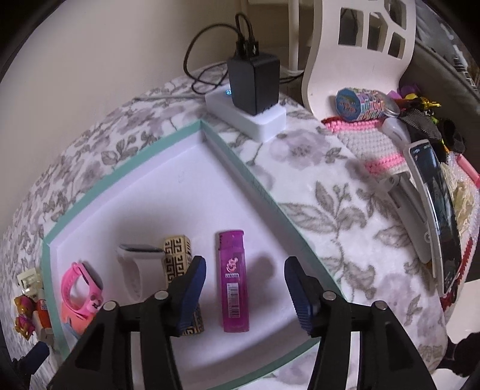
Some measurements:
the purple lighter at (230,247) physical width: 2cm
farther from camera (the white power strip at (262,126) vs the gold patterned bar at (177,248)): the white power strip
